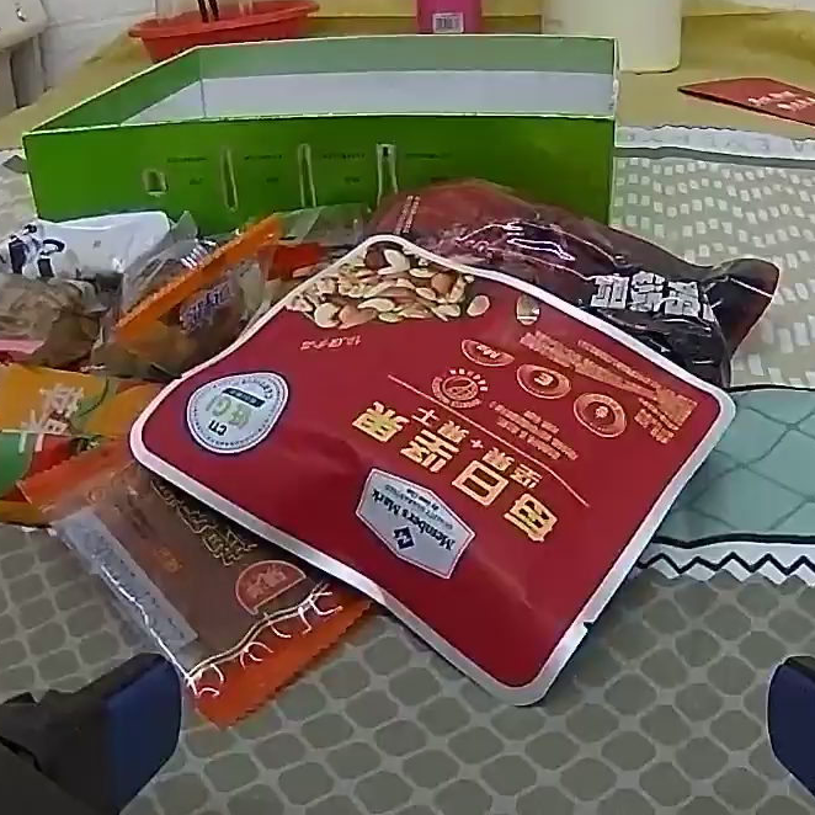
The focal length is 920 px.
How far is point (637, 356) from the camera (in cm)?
26.0
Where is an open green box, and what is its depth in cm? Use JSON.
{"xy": [329, 152], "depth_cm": 37.0}
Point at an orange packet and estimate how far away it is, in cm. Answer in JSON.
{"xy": [9, 435], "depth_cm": 24.6}
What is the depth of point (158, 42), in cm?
74.6
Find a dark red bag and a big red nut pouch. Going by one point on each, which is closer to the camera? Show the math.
Dark red bag: at (600, 262), depth ≈ 30.6 cm
Big red nut pouch: at (452, 447), depth ≈ 22.3 cm
Depths: 22.3 < 30.6
Answer: big red nut pouch
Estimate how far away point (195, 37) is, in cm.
73.4
